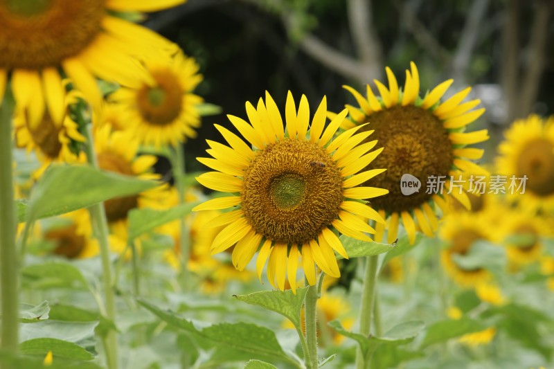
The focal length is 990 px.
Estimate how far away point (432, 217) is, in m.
0.960
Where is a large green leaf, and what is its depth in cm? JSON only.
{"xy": [228, 334], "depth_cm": 90.0}
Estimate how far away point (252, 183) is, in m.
0.844
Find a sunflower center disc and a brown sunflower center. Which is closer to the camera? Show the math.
Sunflower center disc: at (291, 191), depth ~ 83.9 cm
Brown sunflower center: at (408, 154), depth ~ 94.0 cm
Depths: 83.9 < 94.0
Closer: sunflower center disc
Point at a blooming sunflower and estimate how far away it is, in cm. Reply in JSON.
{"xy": [290, 189], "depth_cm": 83.9}
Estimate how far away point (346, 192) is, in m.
0.835
